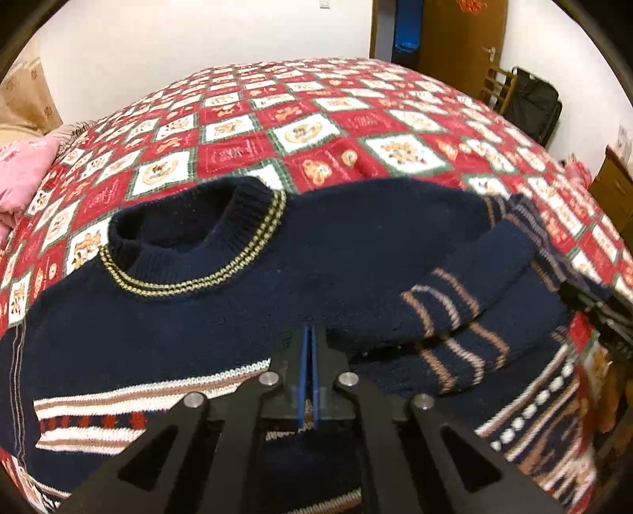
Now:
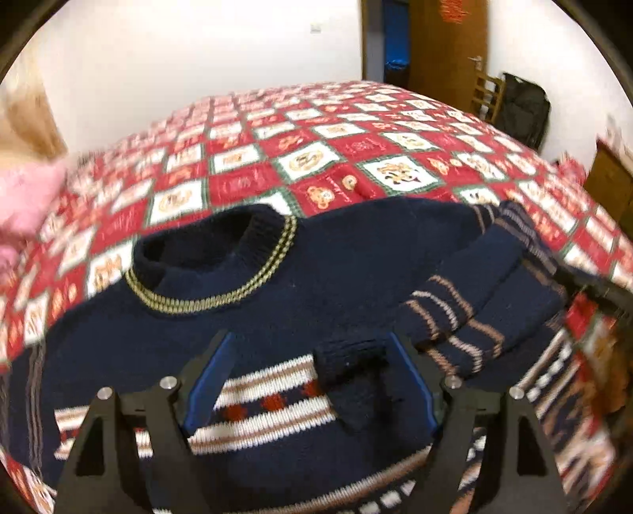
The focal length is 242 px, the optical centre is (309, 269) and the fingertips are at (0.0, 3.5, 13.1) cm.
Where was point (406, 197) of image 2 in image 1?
[410, 179]
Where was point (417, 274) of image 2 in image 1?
[418, 265]
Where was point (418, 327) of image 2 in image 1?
[410, 322]
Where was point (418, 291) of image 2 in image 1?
[418, 285]
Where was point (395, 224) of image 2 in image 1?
[398, 208]
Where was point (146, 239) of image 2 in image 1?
[121, 214]
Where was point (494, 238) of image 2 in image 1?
[504, 234]
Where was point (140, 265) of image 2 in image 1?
[114, 243]
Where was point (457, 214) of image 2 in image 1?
[466, 203]
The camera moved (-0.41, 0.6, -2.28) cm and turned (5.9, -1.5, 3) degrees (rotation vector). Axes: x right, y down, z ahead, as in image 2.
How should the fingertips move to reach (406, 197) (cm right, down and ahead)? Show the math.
Same point in image 1: (410, 179)
Lens distortion: too large to triangulate
Estimated depth ≈ 21.7 cm
Right of the camera ≈ 9.5 cm
Down from the camera ≈ -7.1 cm
From the fingertips = (right, down, depth) - fingertips = (9.5, -7.1, 21.7) - (0.0, 3.5, 13.1) = (9.5, -10.6, 8.6) cm
Is that point where the fingertips would close? no
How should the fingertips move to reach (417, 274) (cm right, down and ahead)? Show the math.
Same point in image 1: (418, 265)
Lens distortion: small
Without the rotation = (418, 265) rotated by (-5.9, 1.5, -3) degrees = (426, 284)
Disparity in y = 284 - 274 = 10 px
Pixels from centre = 284 - 269 = 15 px
Depth = (focal length × move down - pixels from centre × move ahead) / disparity = (242 × 0.6 - 15 × (-2.28)) / 10 = (145.2 - (-34.2)) / 10 = 179.4 / 10 = 17.9 cm
Right of the camera ≈ 8.5 cm
Down from the camera ≈ 0.3 cm
From the fingertips = (right, down, depth) - fingertips = (8.5, 0.3, 17.9) - (0.0, 3.5, 13.1) = (8.5, -3.2, 4.8) cm
Is that point where the fingertips would close? no
